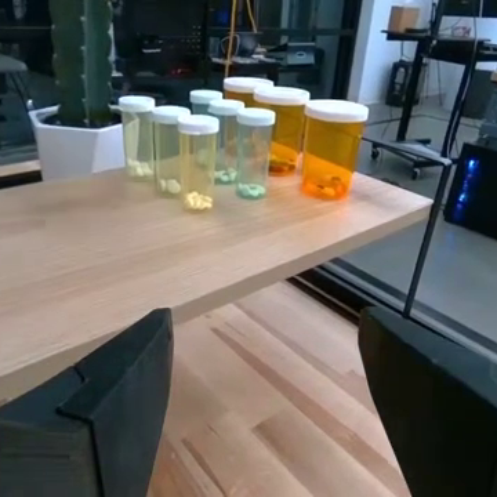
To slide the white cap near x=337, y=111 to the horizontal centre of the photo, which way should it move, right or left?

left

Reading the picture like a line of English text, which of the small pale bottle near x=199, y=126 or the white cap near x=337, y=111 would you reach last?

the white cap

